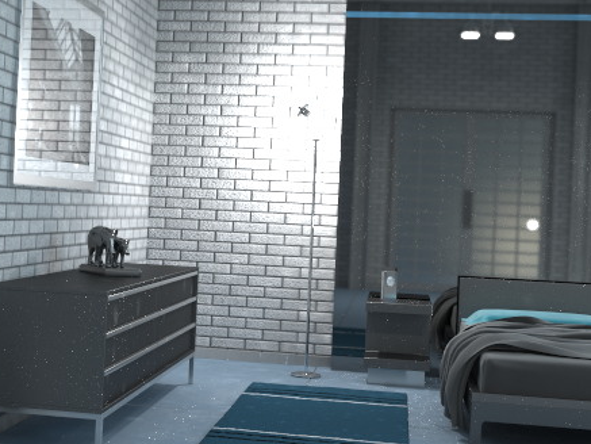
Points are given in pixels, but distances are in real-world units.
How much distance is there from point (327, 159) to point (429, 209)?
0.76 meters

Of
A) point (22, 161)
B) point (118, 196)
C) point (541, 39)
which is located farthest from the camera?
point (541, 39)

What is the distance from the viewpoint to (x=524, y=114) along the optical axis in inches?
310

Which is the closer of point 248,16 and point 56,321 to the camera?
point 56,321

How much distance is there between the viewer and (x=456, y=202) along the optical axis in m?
7.92

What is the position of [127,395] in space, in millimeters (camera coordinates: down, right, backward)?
(764, -737, -5257)

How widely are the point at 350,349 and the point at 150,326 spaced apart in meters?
2.44

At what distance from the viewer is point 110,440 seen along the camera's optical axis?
5227 millimetres

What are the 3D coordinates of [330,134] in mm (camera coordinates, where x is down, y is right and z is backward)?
(-551, 217, -7618)

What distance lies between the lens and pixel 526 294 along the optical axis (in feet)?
25.4

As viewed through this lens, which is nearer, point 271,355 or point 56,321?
point 56,321

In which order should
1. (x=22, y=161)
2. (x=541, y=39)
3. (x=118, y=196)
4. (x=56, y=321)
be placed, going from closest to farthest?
1. (x=56, y=321)
2. (x=22, y=161)
3. (x=118, y=196)
4. (x=541, y=39)

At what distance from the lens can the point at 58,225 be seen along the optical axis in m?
6.03

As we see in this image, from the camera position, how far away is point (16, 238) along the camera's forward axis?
5.35 metres

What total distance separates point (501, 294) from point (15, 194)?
357 cm

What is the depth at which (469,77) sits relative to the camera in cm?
791

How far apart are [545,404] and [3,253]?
2500mm

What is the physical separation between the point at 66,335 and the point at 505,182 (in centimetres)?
389

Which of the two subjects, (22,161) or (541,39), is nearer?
(22,161)

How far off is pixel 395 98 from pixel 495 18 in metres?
0.81

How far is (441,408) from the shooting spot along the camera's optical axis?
6734 millimetres

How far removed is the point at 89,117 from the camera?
6473mm

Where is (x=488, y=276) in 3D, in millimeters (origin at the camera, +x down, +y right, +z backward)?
(346, 1225, -7906)
